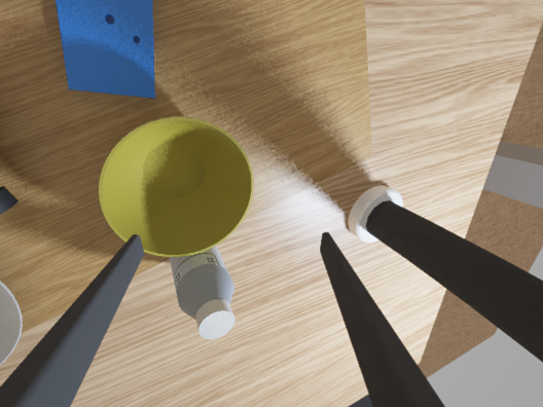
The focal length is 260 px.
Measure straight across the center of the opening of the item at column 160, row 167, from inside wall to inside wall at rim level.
116 mm
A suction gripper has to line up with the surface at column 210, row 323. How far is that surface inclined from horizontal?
1°
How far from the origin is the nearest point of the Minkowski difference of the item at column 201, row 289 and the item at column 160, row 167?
9 mm
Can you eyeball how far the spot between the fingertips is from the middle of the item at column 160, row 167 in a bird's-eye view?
13 mm
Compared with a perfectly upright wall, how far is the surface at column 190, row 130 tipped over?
31°
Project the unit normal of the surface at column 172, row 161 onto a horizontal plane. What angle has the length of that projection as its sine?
0°
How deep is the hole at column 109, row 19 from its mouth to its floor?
6 mm
